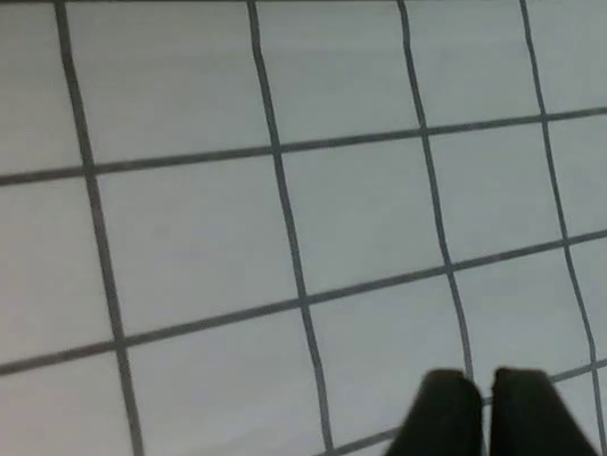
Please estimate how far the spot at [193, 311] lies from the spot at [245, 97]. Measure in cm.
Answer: About 5.7 centimetres.
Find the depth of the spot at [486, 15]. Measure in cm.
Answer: About 31.6 centimetres.
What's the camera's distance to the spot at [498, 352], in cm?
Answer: About 30.4 centimetres.
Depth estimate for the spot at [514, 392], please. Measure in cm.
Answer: About 10.9 centimetres.
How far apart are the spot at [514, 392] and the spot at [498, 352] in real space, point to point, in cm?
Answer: About 20.0 centimetres.
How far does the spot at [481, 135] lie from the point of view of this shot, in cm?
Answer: About 30.9 centimetres.
